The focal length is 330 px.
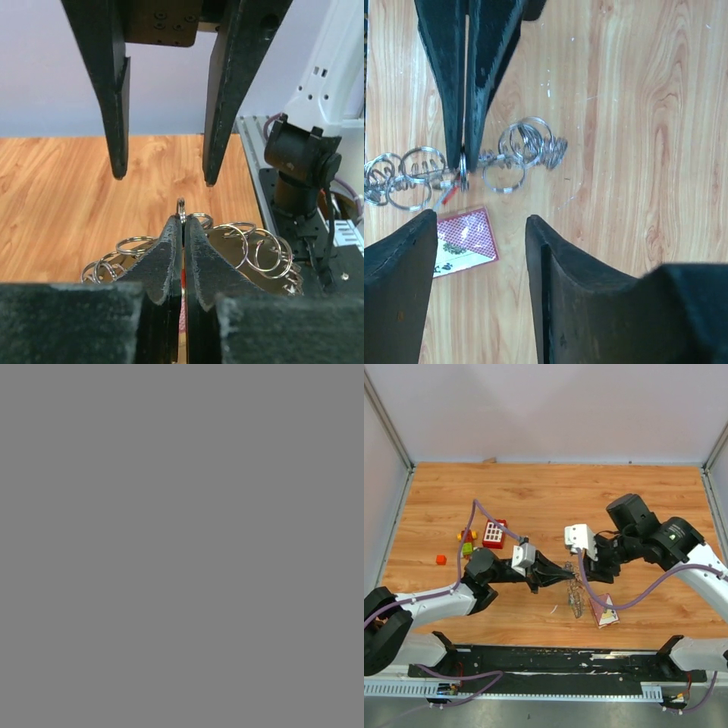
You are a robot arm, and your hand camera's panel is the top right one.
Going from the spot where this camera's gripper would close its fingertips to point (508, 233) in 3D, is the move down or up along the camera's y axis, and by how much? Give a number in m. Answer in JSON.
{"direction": "down", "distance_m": 0.045}

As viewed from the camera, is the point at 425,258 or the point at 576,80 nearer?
the point at 425,258

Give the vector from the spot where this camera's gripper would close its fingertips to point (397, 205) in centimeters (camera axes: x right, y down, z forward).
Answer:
(-13.7, 1.0, 20.0)

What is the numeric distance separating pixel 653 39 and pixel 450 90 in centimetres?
37.2

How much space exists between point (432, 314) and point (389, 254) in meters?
0.335

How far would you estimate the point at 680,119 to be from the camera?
0.441m

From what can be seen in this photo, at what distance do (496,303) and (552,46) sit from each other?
320 millimetres

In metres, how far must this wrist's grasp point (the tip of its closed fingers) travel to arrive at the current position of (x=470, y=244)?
0.232

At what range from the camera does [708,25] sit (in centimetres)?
43.9

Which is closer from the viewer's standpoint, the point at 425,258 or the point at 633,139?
the point at 425,258

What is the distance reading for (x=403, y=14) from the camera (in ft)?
1.121

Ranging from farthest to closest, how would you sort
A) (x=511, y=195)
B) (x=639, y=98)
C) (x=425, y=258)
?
(x=639, y=98) > (x=511, y=195) > (x=425, y=258)

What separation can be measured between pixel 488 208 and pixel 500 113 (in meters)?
0.115

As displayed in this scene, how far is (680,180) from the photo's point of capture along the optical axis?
1.473 feet

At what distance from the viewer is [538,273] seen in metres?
0.107

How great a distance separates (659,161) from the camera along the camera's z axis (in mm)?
439

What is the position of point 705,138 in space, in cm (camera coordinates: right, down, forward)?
(20.1, -5.6, 45.2)

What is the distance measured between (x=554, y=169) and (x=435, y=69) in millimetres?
293

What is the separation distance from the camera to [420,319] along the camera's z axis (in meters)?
0.112

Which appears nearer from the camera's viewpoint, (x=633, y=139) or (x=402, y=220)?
(x=402, y=220)

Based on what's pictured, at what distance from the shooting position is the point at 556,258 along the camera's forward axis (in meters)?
0.092

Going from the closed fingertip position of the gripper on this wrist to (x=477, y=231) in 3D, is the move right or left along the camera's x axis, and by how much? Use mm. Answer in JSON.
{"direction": "left", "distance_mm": 49}

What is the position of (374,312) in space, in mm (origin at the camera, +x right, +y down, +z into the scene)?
(-39, 30, 68)

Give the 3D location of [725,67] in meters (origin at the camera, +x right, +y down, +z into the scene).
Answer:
(0.224, -0.146, 0.450)

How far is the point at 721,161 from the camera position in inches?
18.15

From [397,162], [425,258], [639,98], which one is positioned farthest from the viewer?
[639,98]

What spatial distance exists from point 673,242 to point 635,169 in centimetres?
11.0
